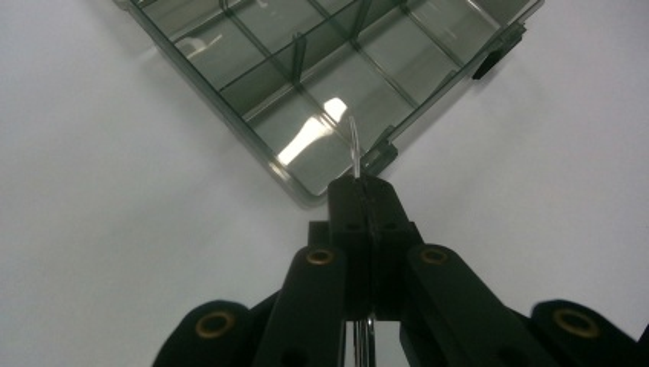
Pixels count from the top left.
Distance of point (311, 129) from the lens, in cm? 18.9
From the camera's point of view, which is nearer: point (433, 147) or point (309, 303)? point (309, 303)
Where along the depth axis is point (533, 185), counting from the camera, in cm? 20.7
How much farther from the viewer is point (109, 199) than point (172, 352), in cm? 11.2
Now find how far point (88, 308) is from point (311, 129). I need it in cm. 13.9
camera to point (88, 308) distance pls
I need it in cm. 15.0
Find the real distance, not the image one, between point (172, 352) and point (309, 303). I need it in cm. 2.3
